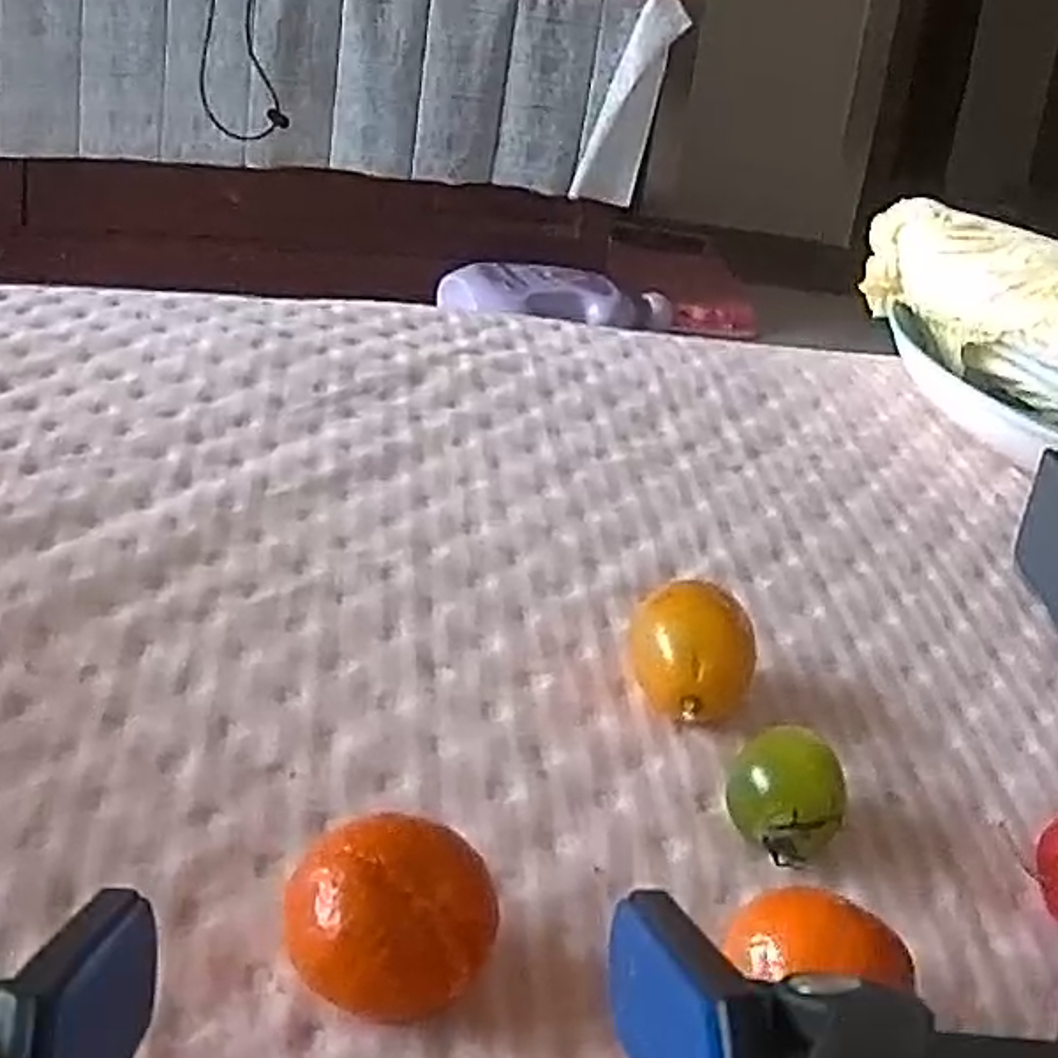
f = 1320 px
Q1. Sweeping the orange stemmed persimmon-like fruit @ (392, 894) away from the green tomato @ (785, 790) means moving it which way in the image, left or right?
A1. Left

Q2. If you were aiming the camera, would you swing it left or right to put the green tomato @ (785, 790) dead centre?
A2. Right

